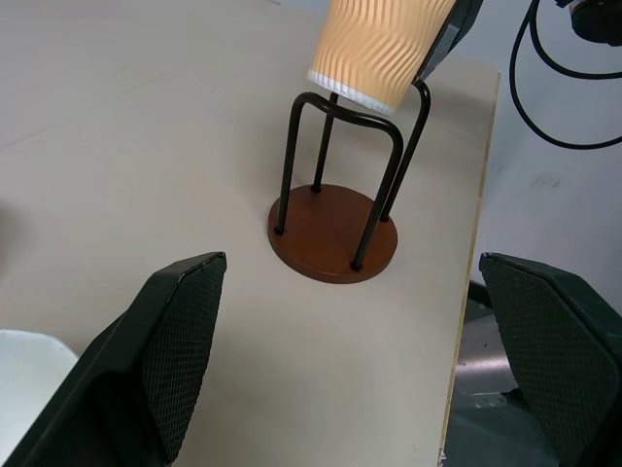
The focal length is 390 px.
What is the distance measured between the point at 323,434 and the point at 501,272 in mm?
135

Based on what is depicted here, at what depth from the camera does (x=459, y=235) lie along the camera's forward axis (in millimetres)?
313

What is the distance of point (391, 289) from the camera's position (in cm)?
26.3

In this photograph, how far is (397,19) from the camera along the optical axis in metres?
0.189

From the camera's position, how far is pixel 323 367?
214mm

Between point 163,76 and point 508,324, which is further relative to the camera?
point 163,76

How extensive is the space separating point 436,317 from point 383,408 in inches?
2.98

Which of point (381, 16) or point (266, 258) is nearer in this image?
point (381, 16)

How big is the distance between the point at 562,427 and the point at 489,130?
43.8 centimetres

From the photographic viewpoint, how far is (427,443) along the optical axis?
19.8 centimetres

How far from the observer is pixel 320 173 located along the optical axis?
299 millimetres

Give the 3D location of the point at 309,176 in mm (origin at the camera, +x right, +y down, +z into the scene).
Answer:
(0, -52, 337)

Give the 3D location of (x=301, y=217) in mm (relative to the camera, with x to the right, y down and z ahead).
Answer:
(-6, -14, 287)

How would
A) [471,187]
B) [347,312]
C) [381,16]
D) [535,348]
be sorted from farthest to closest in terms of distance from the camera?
[471,187] > [347,312] > [381,16] > [535,348]

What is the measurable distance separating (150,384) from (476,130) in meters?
0.461

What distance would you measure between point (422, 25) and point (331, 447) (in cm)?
21.7

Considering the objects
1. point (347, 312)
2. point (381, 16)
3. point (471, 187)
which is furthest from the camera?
point (471, 187)

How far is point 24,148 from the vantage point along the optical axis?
0.313 meters

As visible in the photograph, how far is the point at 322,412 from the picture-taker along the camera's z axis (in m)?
0.196

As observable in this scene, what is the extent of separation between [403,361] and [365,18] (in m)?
0.190

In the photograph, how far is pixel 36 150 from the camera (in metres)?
0.313

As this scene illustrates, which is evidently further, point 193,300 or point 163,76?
point 163,76

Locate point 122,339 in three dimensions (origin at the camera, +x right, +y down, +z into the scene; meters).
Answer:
(-0.031, 0.017, 0.063)
